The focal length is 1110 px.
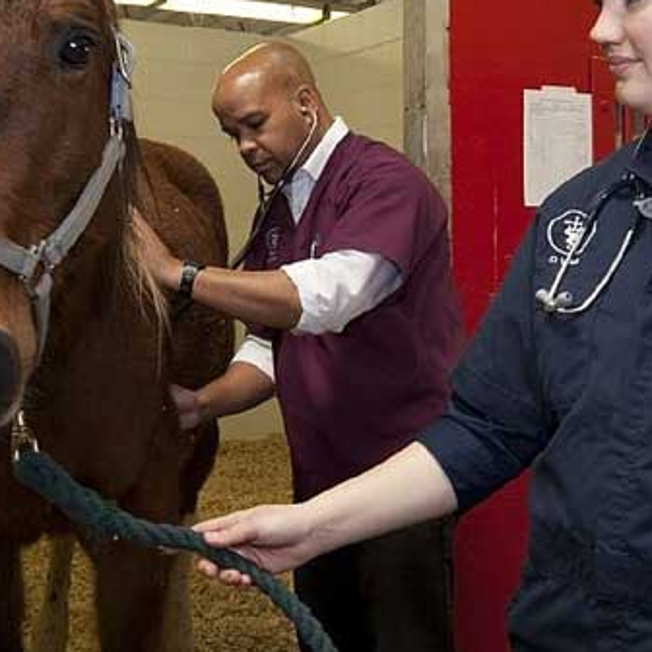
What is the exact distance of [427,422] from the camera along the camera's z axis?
2.01 meters

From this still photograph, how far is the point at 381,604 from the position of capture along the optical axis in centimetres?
197

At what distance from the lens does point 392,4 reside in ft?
18.8

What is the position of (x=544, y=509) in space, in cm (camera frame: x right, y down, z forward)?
(22, 19, 116)

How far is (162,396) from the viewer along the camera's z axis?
1.93 metres

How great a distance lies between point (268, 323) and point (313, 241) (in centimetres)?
25

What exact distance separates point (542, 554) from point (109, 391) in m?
0.83

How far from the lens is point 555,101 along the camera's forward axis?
256 centimetres

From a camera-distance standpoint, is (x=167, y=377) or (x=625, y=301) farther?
(x=167, y=377)

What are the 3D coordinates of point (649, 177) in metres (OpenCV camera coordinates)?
(0.33, -0.15, 1.13)

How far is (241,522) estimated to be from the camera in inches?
45.5

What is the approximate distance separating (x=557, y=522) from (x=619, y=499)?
3.7 inches

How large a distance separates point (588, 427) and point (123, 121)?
30.7 inches

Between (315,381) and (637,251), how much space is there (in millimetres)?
952

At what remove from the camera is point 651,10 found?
105cm

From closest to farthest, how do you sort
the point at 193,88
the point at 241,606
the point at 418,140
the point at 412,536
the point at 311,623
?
1. the point at 311,623
2. the point at 412,536
3. the point at 418,140
4. the point at 241,606
5. the point at 193,88

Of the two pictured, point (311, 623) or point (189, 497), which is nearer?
point (311, 623)

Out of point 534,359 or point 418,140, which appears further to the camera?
point 418,140

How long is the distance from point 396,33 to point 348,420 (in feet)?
13.2

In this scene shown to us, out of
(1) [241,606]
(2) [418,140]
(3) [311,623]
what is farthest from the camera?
(1) [241,606]

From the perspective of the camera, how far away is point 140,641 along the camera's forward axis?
1.92m

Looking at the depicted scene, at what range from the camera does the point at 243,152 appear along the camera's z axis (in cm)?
212

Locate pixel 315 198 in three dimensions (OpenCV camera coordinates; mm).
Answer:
(-20, -234, 2029)
